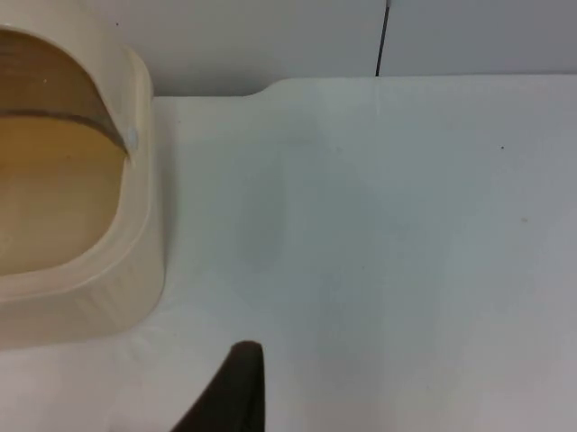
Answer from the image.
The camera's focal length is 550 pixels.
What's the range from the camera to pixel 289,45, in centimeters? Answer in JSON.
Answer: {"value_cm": 63.4}
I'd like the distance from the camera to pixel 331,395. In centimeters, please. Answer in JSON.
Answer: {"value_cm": 47.6}
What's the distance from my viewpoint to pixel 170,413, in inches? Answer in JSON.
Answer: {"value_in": 18.6}
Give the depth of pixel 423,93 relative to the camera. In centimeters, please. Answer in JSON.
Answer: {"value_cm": 66.1}
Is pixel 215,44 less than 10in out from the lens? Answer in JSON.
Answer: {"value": false}
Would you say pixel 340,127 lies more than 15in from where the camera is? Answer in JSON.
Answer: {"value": true}
